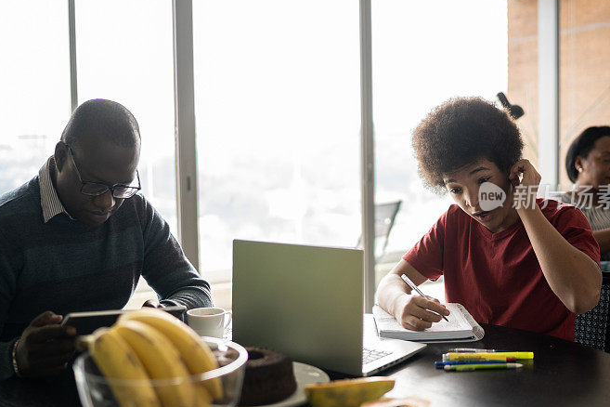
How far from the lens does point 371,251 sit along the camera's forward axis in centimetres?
386

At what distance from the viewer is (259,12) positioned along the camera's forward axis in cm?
353

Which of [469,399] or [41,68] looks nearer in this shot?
[469,399]

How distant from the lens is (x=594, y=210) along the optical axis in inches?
136

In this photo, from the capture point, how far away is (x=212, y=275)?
344 cm

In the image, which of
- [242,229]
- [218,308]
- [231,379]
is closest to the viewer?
[231,379]

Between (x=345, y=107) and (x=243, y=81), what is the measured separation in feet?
2.17

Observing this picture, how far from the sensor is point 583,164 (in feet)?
11.7

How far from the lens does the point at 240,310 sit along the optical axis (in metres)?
1.42

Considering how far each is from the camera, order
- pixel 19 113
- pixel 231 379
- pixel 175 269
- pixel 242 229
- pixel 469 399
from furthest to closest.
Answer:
pixel 242 229, pixel 19 113, pixel 175 269, pixel 469 399, pixel 231 379

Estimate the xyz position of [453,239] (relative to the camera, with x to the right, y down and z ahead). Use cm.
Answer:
(48, 12, 204)

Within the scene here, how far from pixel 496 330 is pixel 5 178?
90.9 inches

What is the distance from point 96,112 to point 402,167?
2.60 meters

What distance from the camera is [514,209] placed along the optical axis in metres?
1.88

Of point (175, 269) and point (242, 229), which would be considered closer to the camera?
point (175, 269)

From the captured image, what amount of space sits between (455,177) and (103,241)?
1033mm

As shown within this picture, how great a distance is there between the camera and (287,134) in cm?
370

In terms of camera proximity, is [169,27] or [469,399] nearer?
[469,399]

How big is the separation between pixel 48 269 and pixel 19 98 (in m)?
1.53

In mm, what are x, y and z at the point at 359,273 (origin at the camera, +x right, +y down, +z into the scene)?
(103, 132, 1188)

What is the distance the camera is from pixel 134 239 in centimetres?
189

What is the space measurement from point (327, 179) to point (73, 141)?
2.34 meters

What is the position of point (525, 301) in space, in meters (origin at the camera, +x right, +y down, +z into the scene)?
(0.64, 0.28, 1.82)
